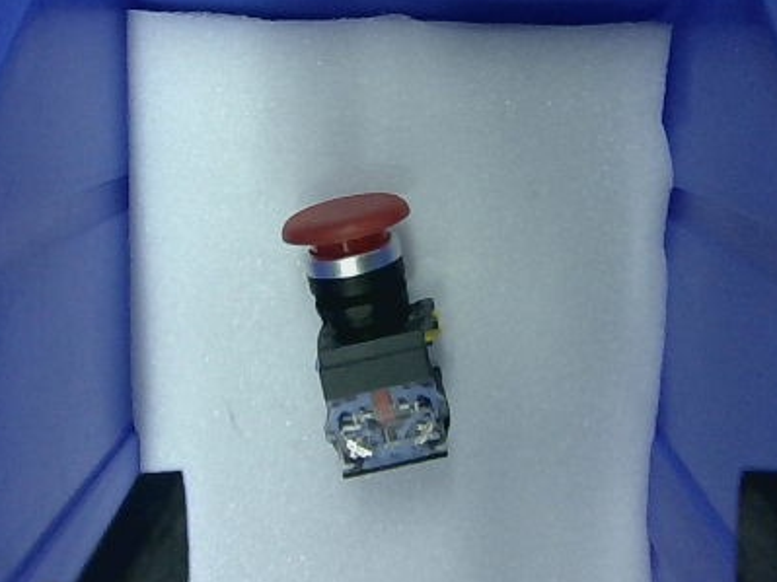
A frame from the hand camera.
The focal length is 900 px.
How far is the red round-topped button displaced sideways from the gripper fingers? Measure in millimeters. Digits only. Count left as positive.
Answer:
+30
How much up-down offset separates the red round-topped button from the TCP's approach line in the tool frame? Measure in millimeters. Digits only. Count down as positive.
Answer:
-28
Report the distance the red round-topped button lies ahead of the fingertips along the gripper's heading. Measure in millimeters. Digits only.
Answer:
102
